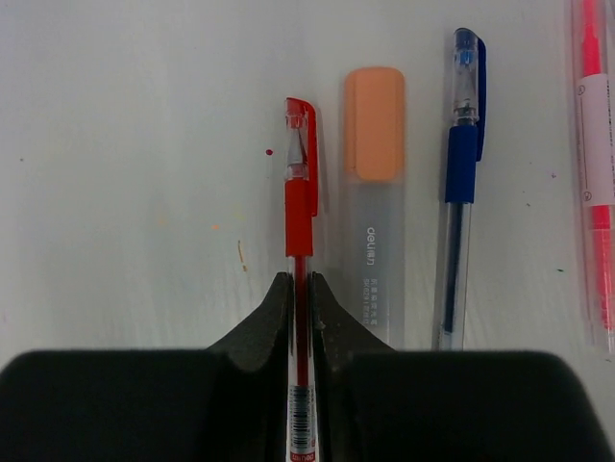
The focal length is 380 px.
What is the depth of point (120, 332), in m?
0.163
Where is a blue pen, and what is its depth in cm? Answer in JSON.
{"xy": [466, 135], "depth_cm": 14.2}
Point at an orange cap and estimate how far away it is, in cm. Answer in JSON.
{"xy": [375, 98], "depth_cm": 14.0}
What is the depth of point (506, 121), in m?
0.147
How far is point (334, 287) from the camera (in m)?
0.152
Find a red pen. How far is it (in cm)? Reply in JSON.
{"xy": [302, 172], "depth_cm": 14.4}
